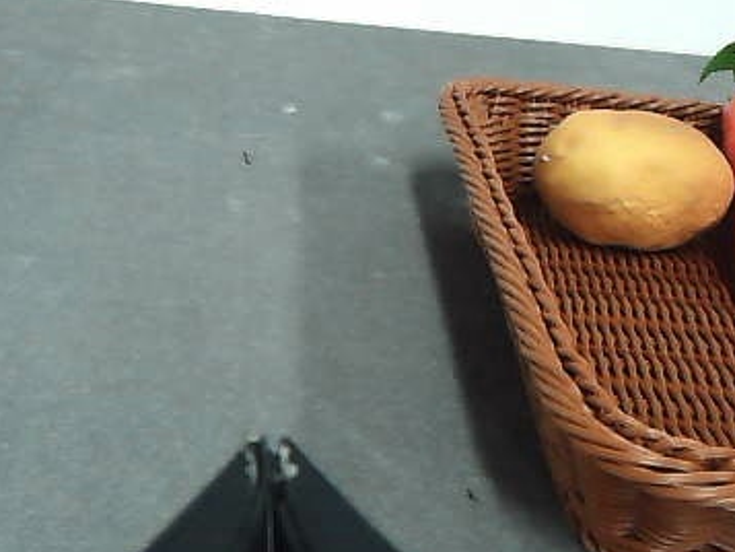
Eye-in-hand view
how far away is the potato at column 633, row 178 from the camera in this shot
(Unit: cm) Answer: Its depth is about 41.5 centimetres.
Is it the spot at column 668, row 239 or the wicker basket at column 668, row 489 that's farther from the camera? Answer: Probably the spot at column 668, row 239.
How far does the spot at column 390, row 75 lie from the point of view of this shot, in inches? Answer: It's about 25.8 inches away.
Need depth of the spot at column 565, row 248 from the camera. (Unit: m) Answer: Depth: 0.445 metres.
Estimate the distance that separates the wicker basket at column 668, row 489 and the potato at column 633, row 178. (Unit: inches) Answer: Somewhere around 7.9 inches.
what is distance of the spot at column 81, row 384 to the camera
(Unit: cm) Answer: Roughly 32.1 centimetres from the viewpoint.
